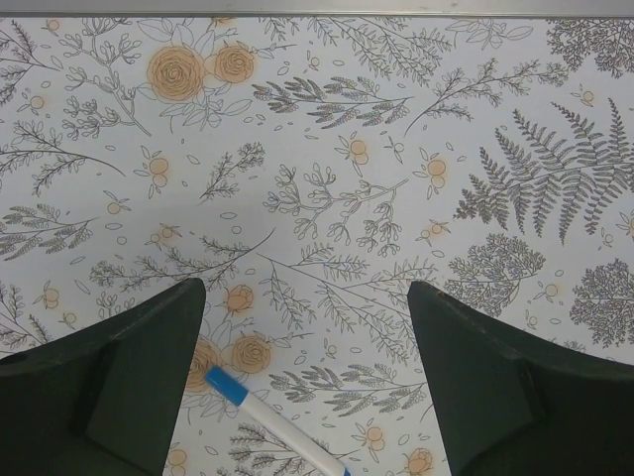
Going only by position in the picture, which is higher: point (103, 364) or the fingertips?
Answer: the fingertips
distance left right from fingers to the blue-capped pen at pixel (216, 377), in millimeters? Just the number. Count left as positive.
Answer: 61
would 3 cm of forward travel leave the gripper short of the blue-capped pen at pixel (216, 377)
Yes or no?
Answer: no
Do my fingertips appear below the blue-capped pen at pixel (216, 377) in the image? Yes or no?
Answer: no
